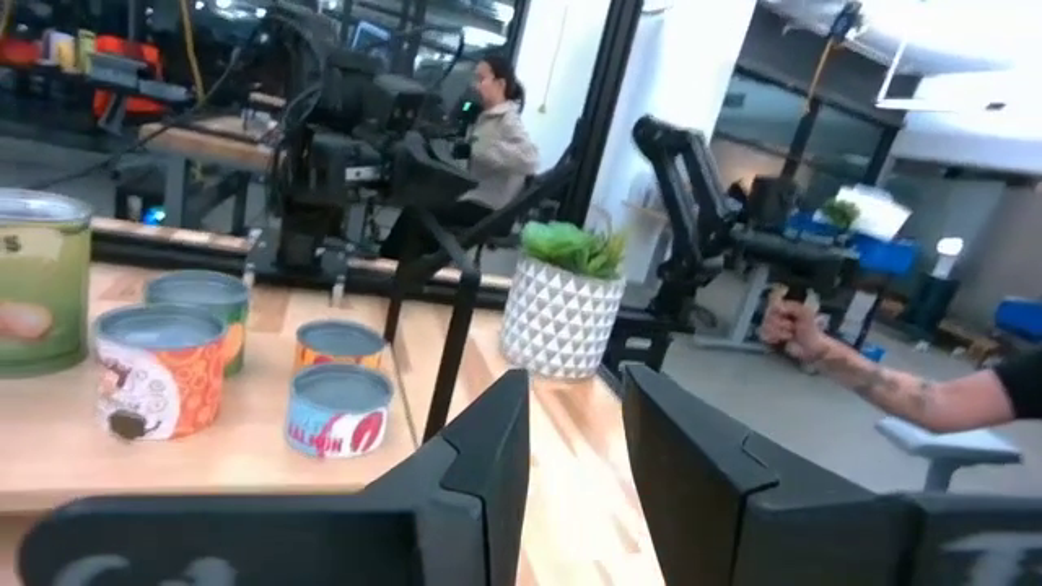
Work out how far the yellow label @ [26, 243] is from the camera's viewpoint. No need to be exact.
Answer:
29 cm or so.
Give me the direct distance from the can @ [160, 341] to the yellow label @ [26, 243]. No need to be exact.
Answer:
10 cm or so.
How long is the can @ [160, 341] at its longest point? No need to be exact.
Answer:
around 8 cm
